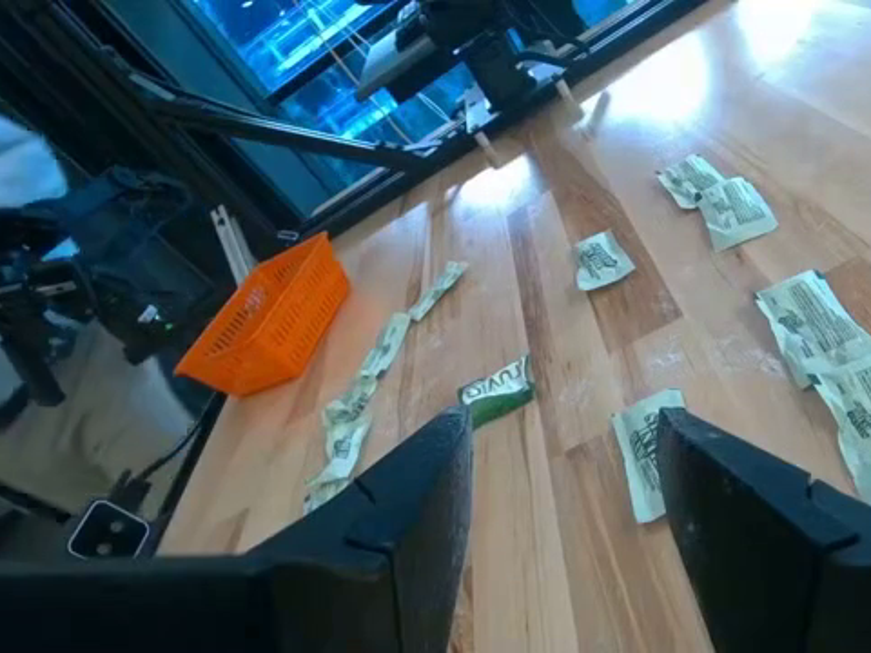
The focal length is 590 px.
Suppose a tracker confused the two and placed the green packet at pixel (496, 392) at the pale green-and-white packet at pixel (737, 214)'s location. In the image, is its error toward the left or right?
right
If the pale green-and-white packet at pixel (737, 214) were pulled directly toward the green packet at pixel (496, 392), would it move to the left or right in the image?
left
